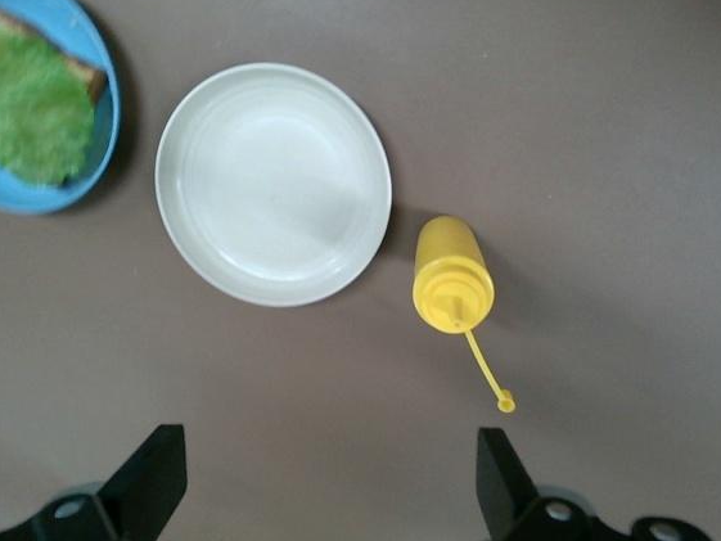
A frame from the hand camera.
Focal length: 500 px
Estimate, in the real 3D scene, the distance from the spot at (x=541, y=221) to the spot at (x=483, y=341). 11.9 cm
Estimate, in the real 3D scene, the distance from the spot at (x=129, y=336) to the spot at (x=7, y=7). 30.4 cm
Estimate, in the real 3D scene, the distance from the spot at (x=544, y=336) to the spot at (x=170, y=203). 34.8 cm
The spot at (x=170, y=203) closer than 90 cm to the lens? yes
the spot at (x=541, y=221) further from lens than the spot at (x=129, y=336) no
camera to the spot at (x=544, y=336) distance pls 44.1 cm
